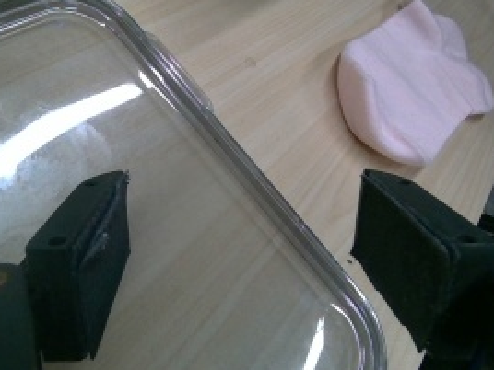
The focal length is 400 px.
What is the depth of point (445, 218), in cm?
7.6
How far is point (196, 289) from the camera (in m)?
0.138
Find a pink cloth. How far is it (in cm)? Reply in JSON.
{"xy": [411, 87], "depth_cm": 24.1}
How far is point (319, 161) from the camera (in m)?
0.190
